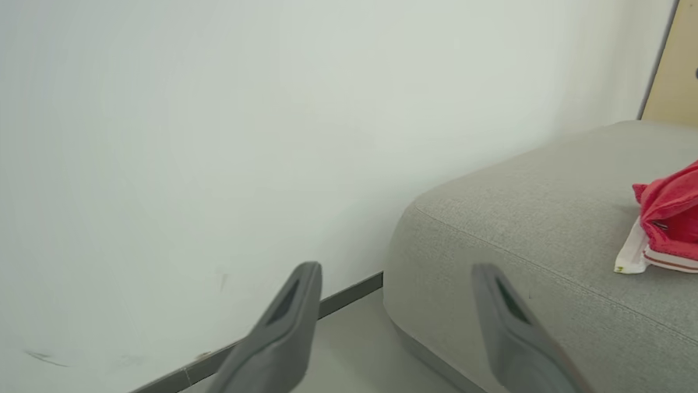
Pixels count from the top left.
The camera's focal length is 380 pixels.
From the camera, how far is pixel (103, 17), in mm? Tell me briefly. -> Pixel (103, 17) is at a depth of 512 mm.
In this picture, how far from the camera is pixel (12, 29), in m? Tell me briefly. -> From the viewpoint of this photo, pixel (12, 29) is 0.468 m away.
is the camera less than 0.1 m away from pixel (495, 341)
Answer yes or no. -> Yes
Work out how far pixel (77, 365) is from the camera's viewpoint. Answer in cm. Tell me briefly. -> From the lens, pixel (77, 365) is about 59.6 cm away.
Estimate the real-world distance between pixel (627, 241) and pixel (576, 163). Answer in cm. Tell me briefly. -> The Euclidean distance from pixel (627, 241) to pixel (576, 163) measures 29.2 cm.
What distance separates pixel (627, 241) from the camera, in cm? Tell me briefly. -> The estimated depth of pixel (627, 241) from the camera is 43.7 cm.
